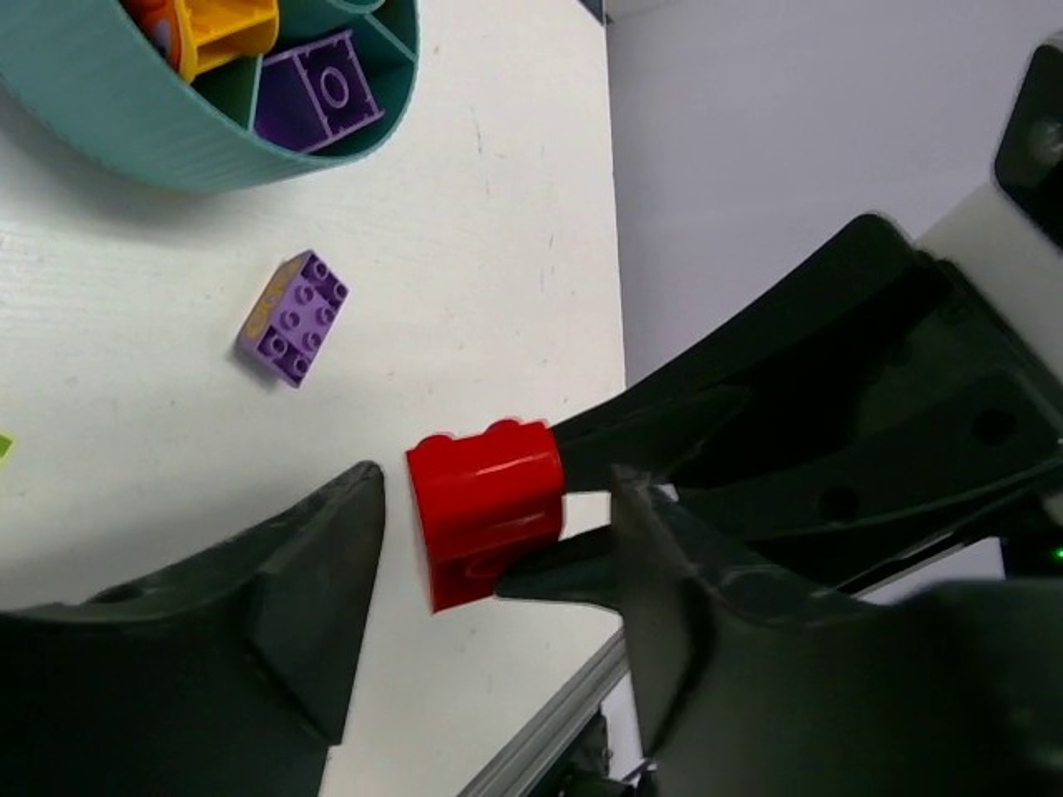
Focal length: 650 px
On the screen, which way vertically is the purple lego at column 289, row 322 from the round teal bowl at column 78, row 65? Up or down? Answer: down
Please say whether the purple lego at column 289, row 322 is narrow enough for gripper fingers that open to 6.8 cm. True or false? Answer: True.
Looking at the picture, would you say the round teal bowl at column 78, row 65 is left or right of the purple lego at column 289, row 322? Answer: left
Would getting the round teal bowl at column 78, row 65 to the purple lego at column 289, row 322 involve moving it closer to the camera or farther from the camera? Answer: farther
